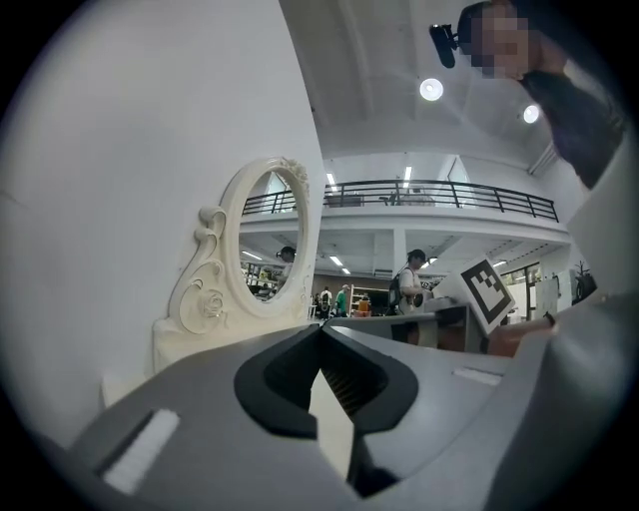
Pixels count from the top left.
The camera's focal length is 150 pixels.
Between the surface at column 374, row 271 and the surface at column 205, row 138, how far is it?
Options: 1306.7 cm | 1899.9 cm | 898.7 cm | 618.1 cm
618.1 cm
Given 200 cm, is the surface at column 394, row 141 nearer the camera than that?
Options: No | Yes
No
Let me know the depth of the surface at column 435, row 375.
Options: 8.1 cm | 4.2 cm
4.2 cm
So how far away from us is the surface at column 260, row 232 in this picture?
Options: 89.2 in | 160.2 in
160.2 in
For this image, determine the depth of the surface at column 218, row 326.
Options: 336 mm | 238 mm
336 mm
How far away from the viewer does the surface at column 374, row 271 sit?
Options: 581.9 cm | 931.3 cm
581.9 cm
